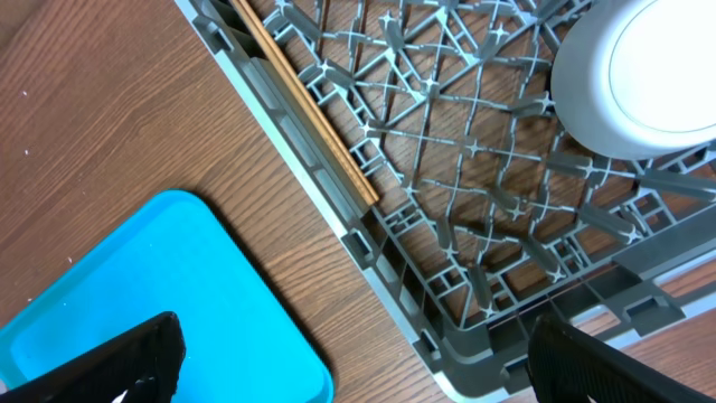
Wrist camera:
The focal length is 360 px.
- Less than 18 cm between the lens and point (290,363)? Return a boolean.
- False
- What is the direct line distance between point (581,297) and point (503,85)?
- ~19.2 cm
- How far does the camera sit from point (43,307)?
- It's 47.0 cm away.
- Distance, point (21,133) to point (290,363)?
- That's roughly 41.9 cm.
